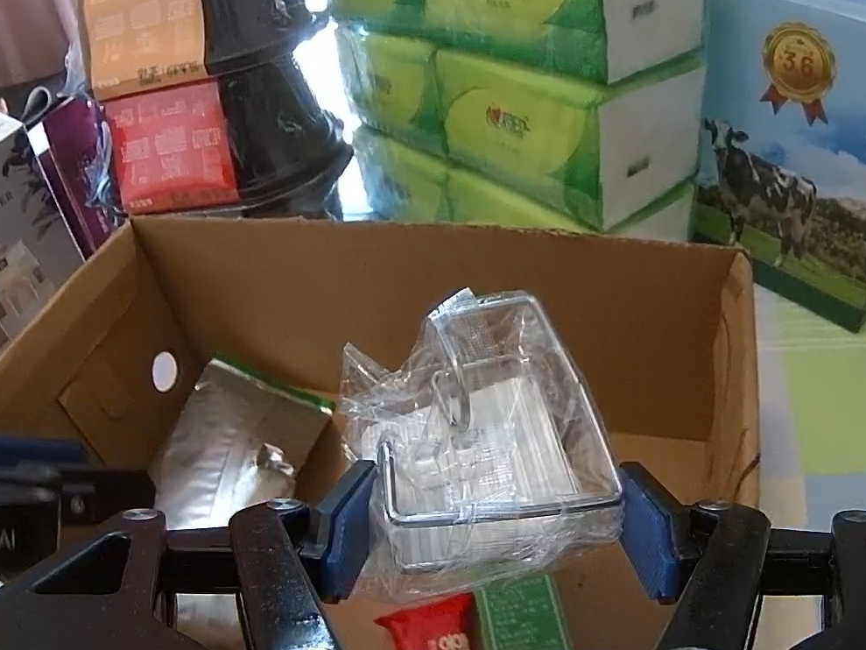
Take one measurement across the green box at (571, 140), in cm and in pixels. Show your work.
Actual size ≈ 15.3 cm
Edge pixels: (446, 138), (698, 143)
Size in pixels = √((698 - 446)² + (143 - 138)²) = 252 px
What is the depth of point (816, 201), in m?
0.354
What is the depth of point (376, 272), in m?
0.310
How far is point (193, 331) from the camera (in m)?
0.382
